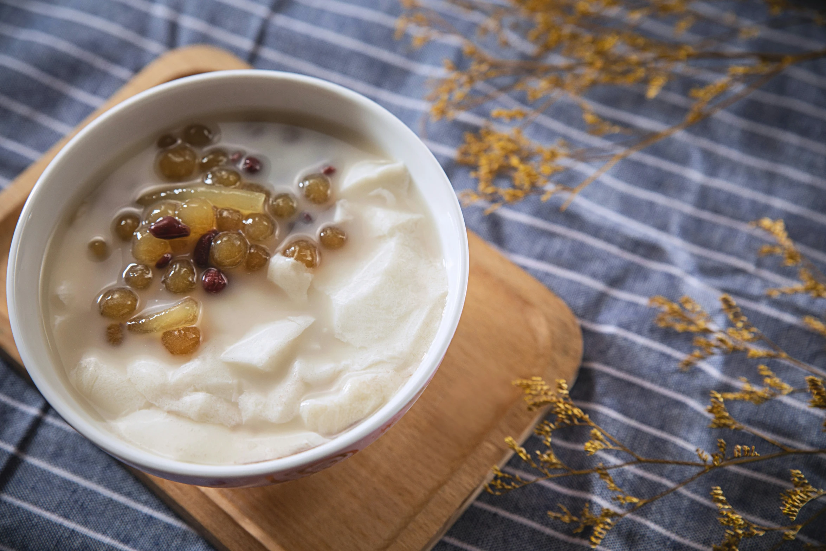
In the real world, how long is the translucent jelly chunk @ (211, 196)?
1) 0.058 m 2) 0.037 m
2)
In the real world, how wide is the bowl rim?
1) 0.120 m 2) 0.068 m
1)
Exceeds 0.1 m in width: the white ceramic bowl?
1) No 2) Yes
2)
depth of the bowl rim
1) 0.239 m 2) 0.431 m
1)
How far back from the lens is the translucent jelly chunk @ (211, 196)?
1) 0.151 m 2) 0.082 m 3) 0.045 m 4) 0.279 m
4)
